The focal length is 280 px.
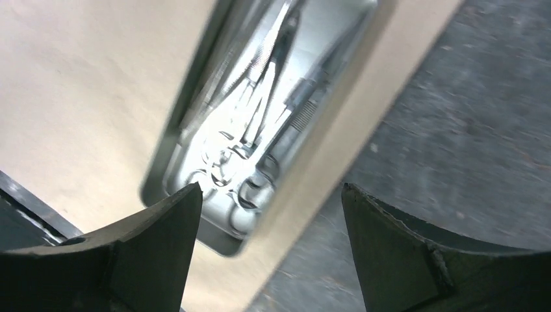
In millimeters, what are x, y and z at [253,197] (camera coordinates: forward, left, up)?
(213, 16, -30)

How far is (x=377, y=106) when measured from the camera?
0.600 feet

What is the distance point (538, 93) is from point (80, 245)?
0.772 ft

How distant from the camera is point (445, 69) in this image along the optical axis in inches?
6.88

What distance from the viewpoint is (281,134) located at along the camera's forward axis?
7.89 inches

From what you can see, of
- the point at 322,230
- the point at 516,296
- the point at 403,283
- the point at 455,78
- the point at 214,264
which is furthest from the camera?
the point at 214,264

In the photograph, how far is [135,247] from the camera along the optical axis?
78 millimetres

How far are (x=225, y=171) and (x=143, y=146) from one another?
0.07m

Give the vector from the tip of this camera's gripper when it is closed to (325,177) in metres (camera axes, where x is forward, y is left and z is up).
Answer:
(0.049, -0.038, 0.003)

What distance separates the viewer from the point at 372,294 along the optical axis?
10.4 cm

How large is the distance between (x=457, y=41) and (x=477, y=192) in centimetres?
9.7

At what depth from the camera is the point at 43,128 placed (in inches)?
9.64

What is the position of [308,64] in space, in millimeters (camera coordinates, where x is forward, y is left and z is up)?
(189, -23, 62)

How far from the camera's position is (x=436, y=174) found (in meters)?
0.19

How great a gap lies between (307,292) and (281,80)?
16.3 cm

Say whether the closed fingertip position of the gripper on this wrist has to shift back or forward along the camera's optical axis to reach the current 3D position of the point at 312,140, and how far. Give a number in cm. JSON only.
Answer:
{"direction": "forward", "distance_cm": 4.7}

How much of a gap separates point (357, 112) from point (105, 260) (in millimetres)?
163

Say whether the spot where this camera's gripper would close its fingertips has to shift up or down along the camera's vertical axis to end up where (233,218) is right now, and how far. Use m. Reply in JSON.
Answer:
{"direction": "down", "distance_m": 0.031}

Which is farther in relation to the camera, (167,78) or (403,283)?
(167,78)

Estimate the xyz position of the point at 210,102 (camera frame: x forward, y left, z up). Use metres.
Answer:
(0.207, 0.047, 0.040)

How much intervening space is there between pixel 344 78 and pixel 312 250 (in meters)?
0.13

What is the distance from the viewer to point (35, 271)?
0.155ft

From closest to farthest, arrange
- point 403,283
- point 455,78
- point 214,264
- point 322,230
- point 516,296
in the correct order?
1. point 516,296
2. point 403,283
3. point 455,78
4. point 322,230
5. point 214,264

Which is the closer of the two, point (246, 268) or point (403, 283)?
point (403, 283)

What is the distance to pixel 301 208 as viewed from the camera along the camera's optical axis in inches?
8.12

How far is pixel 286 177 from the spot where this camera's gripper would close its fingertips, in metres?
0.06
